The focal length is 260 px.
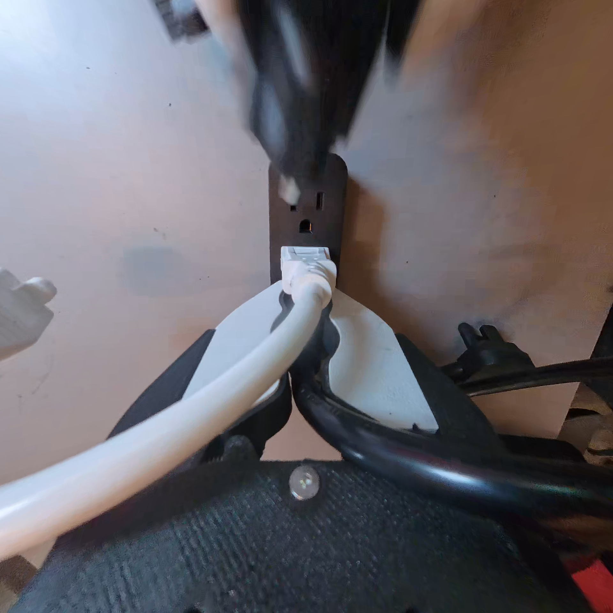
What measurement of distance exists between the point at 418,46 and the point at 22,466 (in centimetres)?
40.4

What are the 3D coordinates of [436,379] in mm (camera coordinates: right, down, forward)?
(39, 22, 77)

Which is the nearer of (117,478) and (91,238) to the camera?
(117,478)

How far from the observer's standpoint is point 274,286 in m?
0.121

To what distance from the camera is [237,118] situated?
132mm

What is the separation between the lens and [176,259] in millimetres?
158

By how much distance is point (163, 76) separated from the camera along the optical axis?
0.402 feet

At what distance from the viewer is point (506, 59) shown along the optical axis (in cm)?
13.0

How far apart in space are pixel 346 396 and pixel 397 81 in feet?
0.509

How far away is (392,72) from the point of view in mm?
128

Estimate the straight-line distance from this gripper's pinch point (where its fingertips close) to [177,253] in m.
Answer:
0.083

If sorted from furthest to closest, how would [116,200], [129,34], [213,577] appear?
[116,200]
[129,34]
[213,577]

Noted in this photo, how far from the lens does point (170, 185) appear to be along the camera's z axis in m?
0.142

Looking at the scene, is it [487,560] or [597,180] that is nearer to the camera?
[487,560]

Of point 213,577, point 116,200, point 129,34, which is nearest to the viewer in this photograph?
point 213,577

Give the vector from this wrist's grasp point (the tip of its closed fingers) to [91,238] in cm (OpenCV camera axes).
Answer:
(-12.5, -3.0, 0.5)

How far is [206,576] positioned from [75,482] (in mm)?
26

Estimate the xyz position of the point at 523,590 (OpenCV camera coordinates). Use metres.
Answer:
(0.032, 0.042, 0.038)

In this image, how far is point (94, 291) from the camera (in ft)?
0.532

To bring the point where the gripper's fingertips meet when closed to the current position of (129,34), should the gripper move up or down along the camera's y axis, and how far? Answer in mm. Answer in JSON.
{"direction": "up", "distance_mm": 113}

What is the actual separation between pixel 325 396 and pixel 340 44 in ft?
0.247

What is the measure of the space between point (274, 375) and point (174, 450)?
0.025 meters

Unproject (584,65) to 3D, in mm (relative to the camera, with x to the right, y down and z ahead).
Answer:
(143, -124, 133)

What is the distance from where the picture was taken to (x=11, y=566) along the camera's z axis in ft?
0.899

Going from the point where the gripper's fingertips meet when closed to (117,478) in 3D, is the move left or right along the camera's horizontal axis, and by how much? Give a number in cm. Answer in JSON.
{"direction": "left", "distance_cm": 3.2}

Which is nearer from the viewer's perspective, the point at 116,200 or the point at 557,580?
the point at 557,580

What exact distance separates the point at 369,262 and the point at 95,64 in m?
0.169
